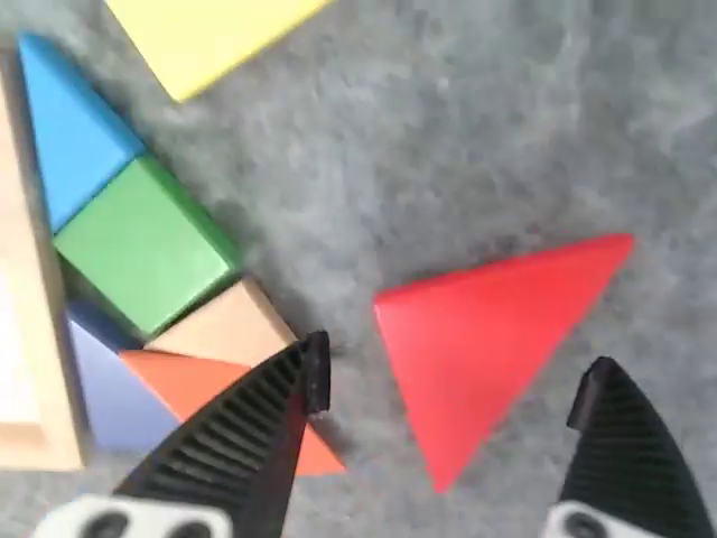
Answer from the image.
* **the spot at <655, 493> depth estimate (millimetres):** 79
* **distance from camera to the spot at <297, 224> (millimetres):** 138
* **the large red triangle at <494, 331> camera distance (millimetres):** 140
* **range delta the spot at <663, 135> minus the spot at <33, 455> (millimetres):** -33
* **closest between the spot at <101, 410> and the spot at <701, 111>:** spot at <701, 111>
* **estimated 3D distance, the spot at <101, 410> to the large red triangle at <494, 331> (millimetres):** 116
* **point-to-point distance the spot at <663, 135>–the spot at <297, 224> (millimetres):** 94
